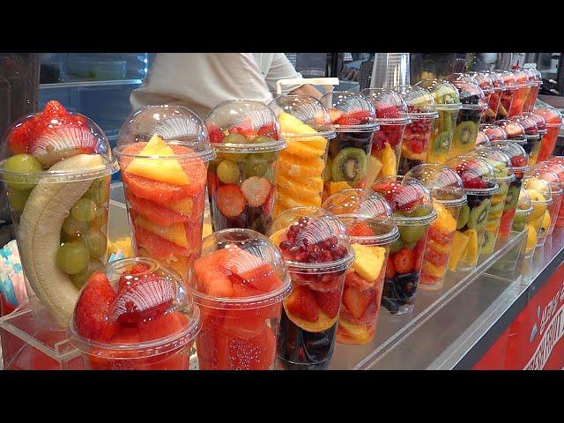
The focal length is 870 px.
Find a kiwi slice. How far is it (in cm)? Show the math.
Position in the image: (350, 166)
Endpoints: (336, 181), (362, 150)
Apparent span = sqrt((362 - 336)**2 + (181 - 150)**2) = 40 px
Physical span ~ 4.6 cm
Distance from the camera = focal length * physical span / apparent span = 870 * 4.6 / 40 = 100.0 cm
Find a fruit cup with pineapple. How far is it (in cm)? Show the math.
Position in the image: (165, 181)
Endpoints: (159, 106), (172, 268)
Apparent span = sqrt((172 - 159)**2 + (268 - 106)**2) = 163 px
Physical span ~ 14.8 cm
Distance from the camera = focal length * physical span / apparent span = 870 * 14.8 / 163 = 79.0 cm
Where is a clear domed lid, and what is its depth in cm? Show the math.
Position in the image: (135, 310)
Endpoints: (73, 315), (196, 307)
Apparent span = sqrt((196 - 73)**2 + (315 - 307)**2) = 123 px
Physical span ~ 9.7 cm
Distance from the camera = focal length * physical span / apparent span = 870 * 9.7 / 123 = 68.6 cm
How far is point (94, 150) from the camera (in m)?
0.765
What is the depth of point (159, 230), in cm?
78.2
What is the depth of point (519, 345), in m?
1.193
